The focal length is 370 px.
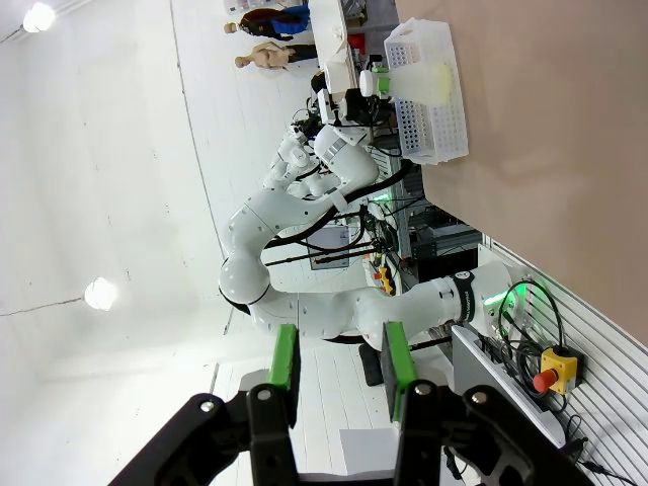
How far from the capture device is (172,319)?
4.258m

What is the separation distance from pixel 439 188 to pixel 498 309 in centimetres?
32.6

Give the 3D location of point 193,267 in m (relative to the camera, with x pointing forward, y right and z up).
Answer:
(4.344, -1.646, -0.246)

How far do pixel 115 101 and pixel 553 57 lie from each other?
4.558 metres

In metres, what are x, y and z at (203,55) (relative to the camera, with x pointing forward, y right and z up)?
(3.724, -1.450, 2.262)

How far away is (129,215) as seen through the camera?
400.7 cm

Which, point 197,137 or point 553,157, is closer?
point 553,157

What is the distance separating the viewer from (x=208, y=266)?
14.373 feet

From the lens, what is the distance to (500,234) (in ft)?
1.988

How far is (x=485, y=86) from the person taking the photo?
1.747 ft

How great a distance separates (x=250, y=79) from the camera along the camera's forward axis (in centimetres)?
391.5

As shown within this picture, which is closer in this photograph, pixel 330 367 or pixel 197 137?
pixel 330 367

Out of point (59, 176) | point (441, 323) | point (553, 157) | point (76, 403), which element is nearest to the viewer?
point (553, 157)

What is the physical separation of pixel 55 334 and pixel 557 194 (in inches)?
208.80

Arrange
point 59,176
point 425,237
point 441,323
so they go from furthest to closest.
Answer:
point 59,176 > point 425,237 > point 441,323

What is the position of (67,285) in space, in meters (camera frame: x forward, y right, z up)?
(3.968, -3.415, -0.488)

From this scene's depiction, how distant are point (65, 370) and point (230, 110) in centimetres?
367.2

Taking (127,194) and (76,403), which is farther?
(127,194)

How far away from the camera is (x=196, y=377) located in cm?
329.9

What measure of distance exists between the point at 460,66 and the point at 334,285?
12.489 ft

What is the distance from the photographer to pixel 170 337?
391.9 cm

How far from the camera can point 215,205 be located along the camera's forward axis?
422.1 centimetres

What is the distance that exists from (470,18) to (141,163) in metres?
4.219
